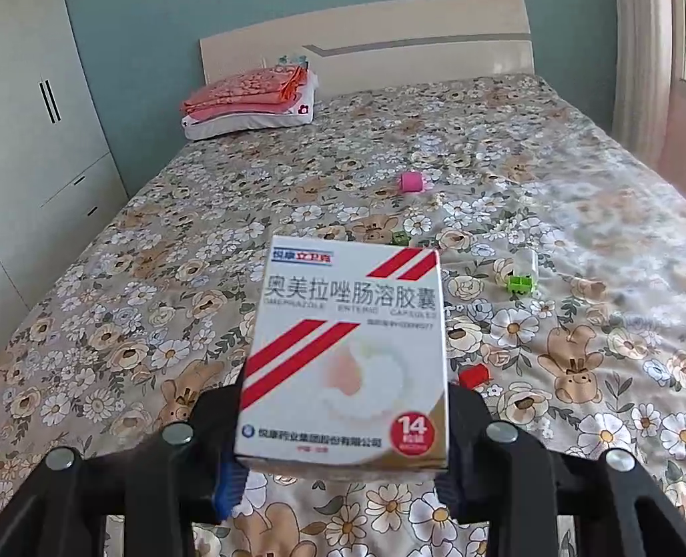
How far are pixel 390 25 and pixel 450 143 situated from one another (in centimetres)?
98.5

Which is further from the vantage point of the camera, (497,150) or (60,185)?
(60,185)

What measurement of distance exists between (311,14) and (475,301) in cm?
183.1

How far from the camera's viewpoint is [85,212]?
7.067ft

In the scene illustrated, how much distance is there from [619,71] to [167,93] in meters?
2.62

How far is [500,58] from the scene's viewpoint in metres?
1.79

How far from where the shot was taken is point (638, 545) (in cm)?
4.4

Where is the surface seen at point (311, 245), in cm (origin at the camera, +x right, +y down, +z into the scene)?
(-0.8, -0.8, 9.9)

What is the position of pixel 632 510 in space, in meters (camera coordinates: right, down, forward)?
(0.052, 0.043, 0.051)

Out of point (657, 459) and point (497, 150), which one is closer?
point (657, 459)

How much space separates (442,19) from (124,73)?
6.299 ft

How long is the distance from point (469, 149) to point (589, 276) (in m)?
0.69

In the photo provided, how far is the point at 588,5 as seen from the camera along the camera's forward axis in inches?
61.04

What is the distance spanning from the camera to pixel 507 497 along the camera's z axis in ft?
0.20

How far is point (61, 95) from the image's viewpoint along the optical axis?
1.87 meters

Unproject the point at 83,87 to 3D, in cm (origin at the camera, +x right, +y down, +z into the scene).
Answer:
(-169.5, -121.5, 204.4)

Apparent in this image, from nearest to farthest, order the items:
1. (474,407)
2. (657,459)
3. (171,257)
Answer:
(474,407) → (657,459) → (171,257)

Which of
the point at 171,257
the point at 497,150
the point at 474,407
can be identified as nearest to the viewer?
the point at 474,407

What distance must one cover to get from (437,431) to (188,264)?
0.96 m

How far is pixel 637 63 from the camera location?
1419 millimetres

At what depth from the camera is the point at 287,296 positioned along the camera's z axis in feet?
0.30

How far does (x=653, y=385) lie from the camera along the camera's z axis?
1.482ft

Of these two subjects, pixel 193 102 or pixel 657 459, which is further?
pixel 193 102
